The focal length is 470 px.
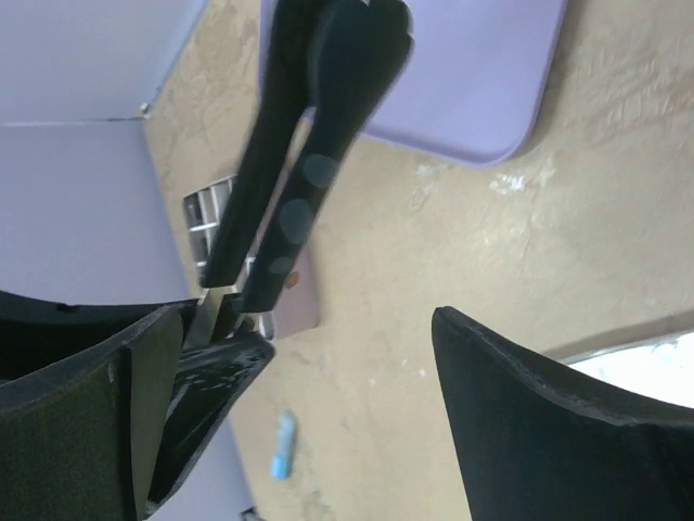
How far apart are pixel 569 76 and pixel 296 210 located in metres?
0.201

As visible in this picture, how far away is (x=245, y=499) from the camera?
821mm

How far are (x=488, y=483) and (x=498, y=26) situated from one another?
11.17 inches

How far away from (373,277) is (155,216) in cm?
54.1

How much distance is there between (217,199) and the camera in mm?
541

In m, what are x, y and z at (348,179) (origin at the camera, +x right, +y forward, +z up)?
(0.000, 0.439, 0.074)

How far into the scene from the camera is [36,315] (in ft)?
0.598

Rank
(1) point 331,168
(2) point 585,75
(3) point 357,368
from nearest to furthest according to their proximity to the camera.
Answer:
1. (1) point 331,168
2. (2) point 585,75
3. (3) point 357,368

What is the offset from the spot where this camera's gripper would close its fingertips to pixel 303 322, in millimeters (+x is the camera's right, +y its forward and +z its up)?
(-35, 357, -50)

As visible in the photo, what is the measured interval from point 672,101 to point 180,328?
259mm

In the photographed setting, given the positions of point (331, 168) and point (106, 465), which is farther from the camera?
point (331, 168)

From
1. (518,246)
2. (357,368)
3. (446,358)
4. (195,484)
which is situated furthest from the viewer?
(195,484)

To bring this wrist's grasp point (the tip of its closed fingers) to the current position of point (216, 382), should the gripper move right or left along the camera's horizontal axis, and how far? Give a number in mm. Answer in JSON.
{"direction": "left", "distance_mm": 40}

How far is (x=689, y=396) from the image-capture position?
0.864 ft

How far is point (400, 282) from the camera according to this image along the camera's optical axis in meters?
0.416

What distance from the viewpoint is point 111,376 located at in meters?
0.093

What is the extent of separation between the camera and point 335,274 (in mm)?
481

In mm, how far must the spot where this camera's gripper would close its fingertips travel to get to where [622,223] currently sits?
214

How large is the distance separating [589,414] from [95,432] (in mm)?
85

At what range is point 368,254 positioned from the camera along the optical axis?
0.439 m

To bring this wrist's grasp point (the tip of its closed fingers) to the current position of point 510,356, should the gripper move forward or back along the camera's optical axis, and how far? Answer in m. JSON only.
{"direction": "back", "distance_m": 0.047}

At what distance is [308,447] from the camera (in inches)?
23.48

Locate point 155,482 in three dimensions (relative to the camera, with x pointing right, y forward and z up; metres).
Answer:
(-0.077, 0.181, -0.089)

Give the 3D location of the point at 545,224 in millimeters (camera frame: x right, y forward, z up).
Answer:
(125, 309, 23)

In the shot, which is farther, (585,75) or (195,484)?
(195,484)

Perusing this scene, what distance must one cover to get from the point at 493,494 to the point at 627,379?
0.226m

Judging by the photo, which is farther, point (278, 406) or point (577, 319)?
point (278, 406)
